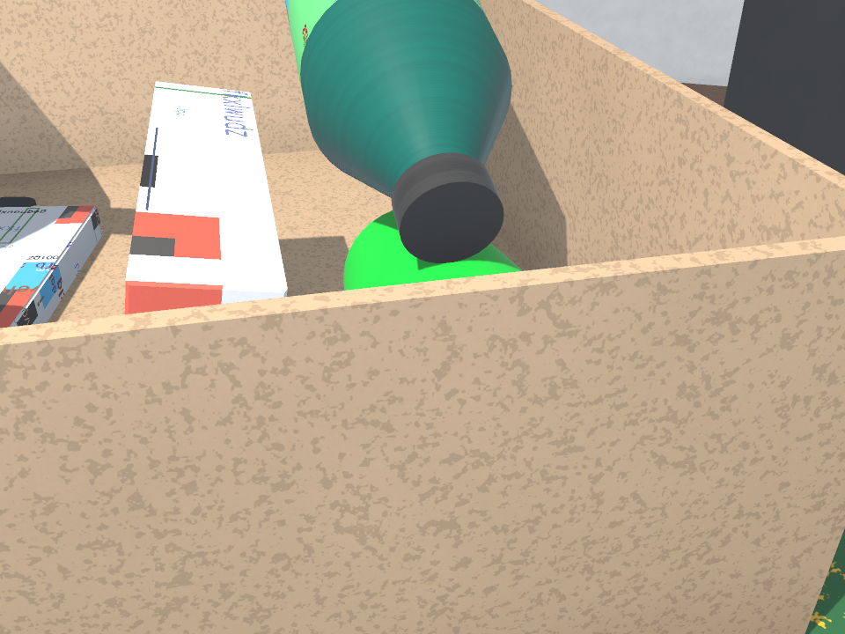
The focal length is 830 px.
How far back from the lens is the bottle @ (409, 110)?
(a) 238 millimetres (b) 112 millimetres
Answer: (a)
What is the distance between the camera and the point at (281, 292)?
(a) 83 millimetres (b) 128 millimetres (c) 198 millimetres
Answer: (c)
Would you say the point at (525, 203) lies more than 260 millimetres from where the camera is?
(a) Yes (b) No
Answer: (a)
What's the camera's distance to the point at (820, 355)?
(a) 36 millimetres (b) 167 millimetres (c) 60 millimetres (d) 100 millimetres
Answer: (b)
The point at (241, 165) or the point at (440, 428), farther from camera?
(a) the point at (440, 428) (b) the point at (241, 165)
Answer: (b)
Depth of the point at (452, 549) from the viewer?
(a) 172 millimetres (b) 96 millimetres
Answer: (a)
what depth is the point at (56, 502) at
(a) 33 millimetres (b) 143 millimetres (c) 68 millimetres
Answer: (b)
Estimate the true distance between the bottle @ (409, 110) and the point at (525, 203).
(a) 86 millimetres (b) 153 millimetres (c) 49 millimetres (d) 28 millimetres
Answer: (b)
